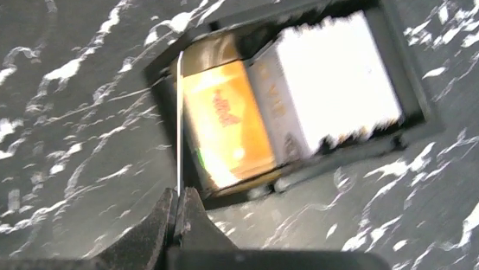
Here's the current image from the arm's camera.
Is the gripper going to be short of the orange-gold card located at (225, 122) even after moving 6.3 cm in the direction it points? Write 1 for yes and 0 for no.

1

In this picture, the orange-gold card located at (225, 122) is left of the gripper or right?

right

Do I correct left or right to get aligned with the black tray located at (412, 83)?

right

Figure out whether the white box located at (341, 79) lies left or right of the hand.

right

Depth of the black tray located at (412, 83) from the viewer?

roughly 26.5 cm

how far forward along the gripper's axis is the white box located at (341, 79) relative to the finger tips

roughly 13.0 cm

